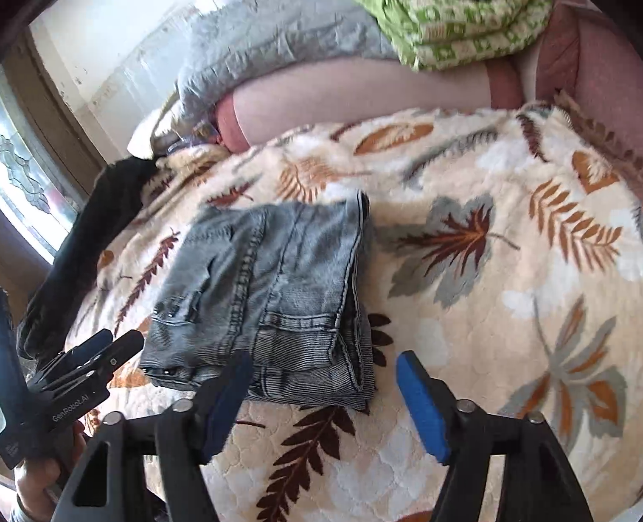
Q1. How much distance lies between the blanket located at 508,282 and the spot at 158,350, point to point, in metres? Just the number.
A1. 0.324

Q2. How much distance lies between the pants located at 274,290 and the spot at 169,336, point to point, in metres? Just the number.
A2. 0.110

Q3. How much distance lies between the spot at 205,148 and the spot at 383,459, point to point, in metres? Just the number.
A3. 0.792

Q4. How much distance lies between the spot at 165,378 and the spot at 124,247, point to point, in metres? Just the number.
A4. 0.473

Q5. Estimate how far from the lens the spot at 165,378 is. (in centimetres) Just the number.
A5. 18.6

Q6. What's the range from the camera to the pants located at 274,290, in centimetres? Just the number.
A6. 21.1

